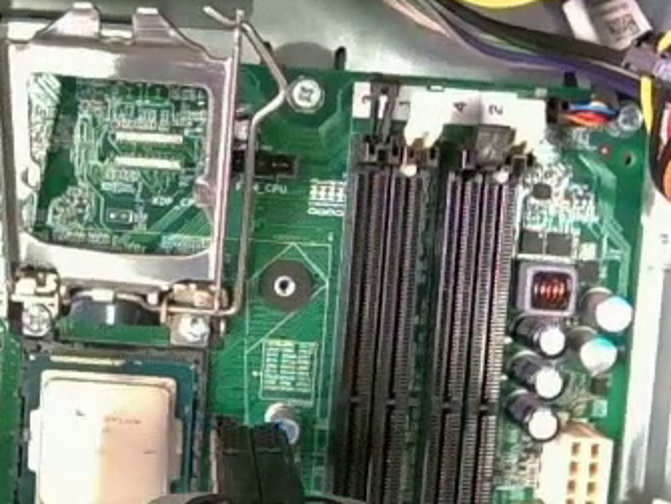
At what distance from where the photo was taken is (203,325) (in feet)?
0.584

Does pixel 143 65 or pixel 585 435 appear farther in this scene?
pixel 585 435

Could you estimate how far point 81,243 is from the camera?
173 millimetres

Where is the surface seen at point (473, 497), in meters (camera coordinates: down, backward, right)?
(0.055, -0.187, 0.030)

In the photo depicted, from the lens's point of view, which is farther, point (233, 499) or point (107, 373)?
point (107, 373)

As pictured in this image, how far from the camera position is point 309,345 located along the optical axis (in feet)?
0.603

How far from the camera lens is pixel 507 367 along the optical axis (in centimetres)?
19.0

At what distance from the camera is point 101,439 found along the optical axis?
17.2 centimetres

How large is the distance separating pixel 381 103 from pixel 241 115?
1.20 inches

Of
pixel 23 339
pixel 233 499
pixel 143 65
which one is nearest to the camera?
pixel 233 499

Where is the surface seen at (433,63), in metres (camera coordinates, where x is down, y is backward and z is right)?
(-0.045, -0.189, 0.023)

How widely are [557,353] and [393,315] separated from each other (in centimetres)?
3.5

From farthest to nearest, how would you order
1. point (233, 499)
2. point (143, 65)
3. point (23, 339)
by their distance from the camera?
1. point (23, 339)
2. point (143, 65)
3. point (233, 499)

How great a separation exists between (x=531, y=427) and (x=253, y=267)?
6.9cm

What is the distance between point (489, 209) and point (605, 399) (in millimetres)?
53

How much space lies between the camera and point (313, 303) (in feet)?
0.601

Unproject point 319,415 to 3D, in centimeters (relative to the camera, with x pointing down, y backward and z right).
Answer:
(3.7, -18.6, -0.4)

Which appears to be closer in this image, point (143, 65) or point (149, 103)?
point (143, 65)

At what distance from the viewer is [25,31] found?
6.71 inches

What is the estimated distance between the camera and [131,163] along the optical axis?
17.4cm

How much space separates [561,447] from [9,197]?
0.131m

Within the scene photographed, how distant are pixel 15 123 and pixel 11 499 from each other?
0.088 metres

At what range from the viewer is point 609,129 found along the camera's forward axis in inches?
7.41
